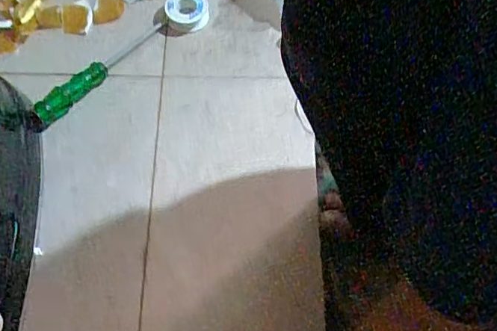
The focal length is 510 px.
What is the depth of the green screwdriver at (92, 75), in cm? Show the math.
Opposite edges: (40, 124), (163, 22)
Physical size across the line of sight ≈ 18.0 cm
Size in the image = √((163 − 40)² + (124 − 22)²) = 160 px
Distance = focal length × physical size / size in the image = 510 × 18.0 / 160 = 57.4 cm
